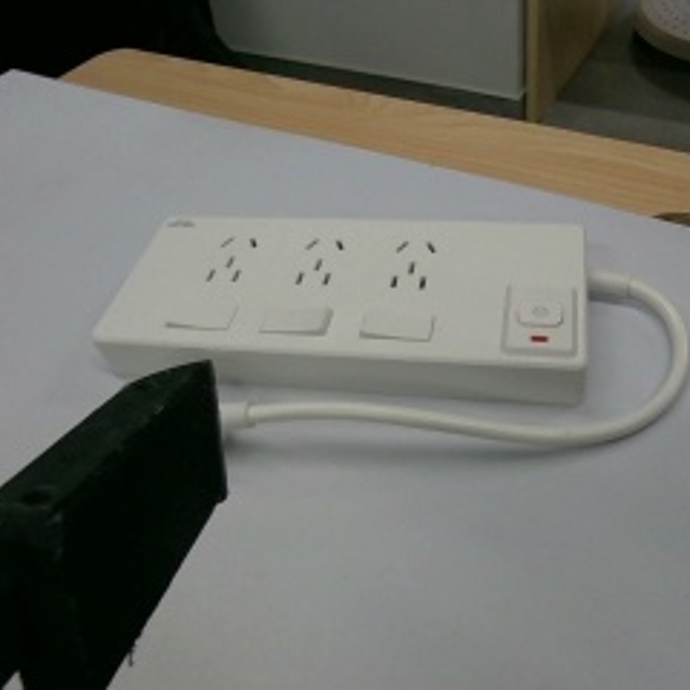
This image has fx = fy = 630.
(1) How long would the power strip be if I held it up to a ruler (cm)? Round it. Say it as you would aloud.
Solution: Twenty-one centimetres
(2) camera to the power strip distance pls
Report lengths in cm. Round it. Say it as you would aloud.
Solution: Twenty-six centimetres
